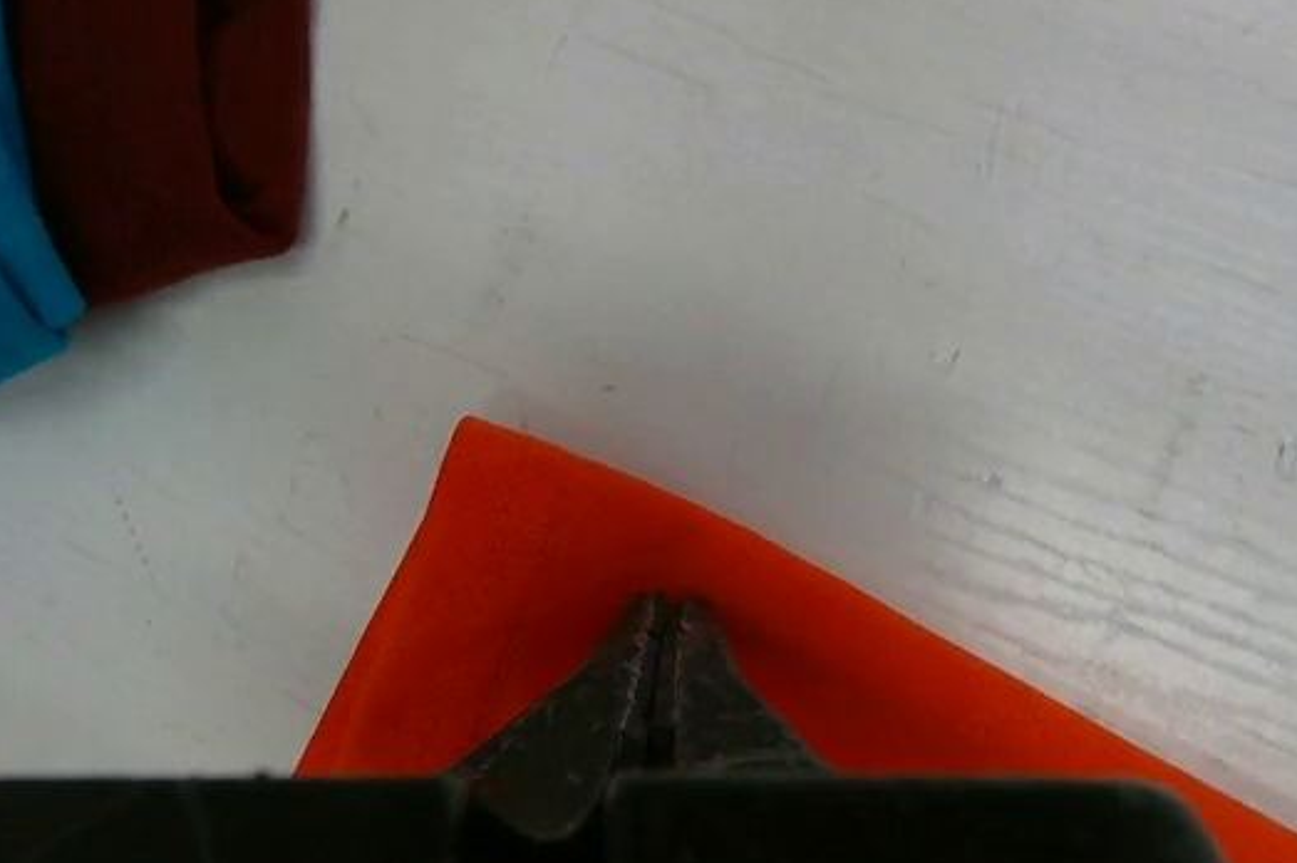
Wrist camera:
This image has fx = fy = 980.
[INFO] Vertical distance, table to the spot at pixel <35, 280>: 33 mm.
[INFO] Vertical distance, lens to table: 152 mm.
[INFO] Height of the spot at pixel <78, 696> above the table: 0 mm.
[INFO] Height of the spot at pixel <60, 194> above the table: 28 mm.
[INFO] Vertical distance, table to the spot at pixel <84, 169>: 27 mm.
